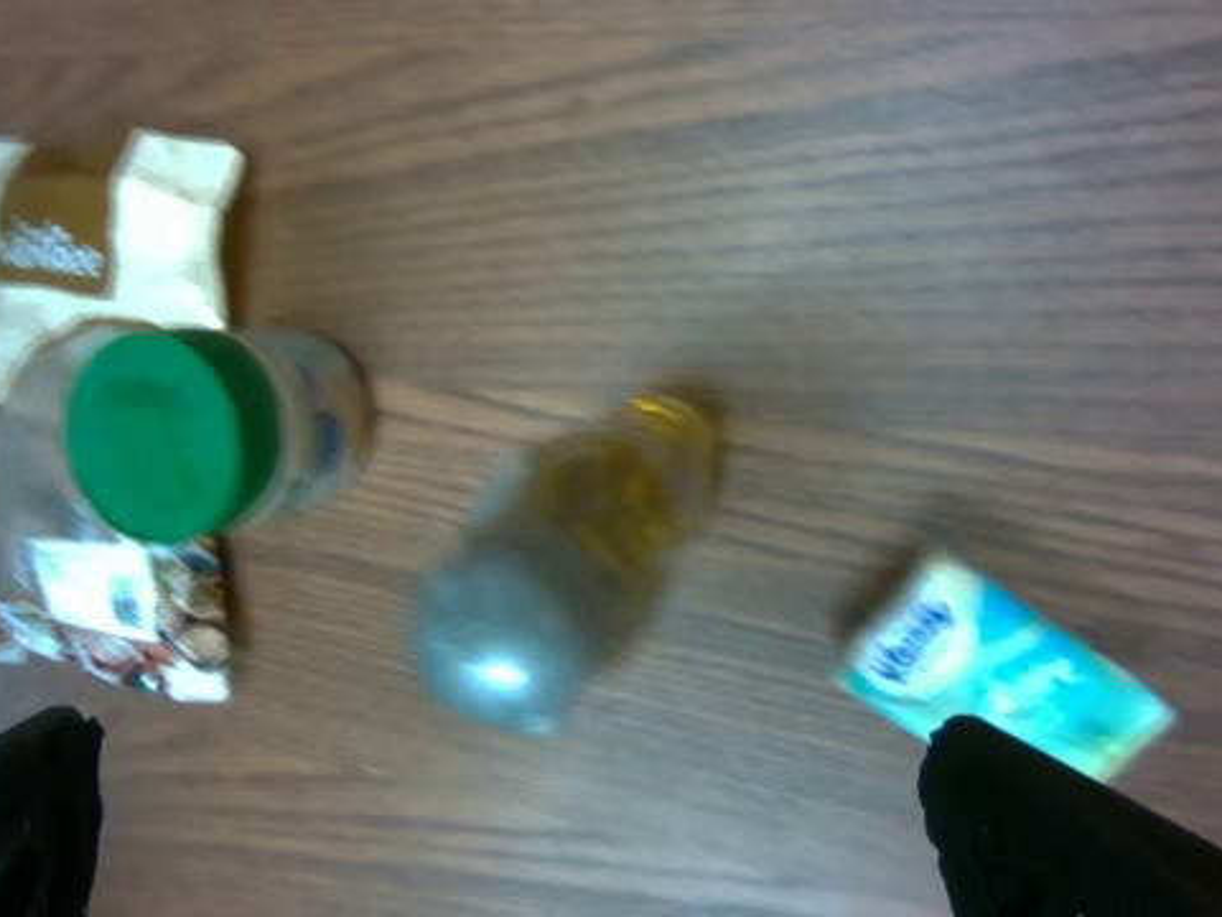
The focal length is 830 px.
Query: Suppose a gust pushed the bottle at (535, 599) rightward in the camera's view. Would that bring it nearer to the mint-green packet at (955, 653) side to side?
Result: yes
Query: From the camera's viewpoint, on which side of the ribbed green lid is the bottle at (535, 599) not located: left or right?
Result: left
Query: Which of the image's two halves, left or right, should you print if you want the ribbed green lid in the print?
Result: left
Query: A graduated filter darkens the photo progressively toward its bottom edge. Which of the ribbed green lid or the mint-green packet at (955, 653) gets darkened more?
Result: the mint-green packet
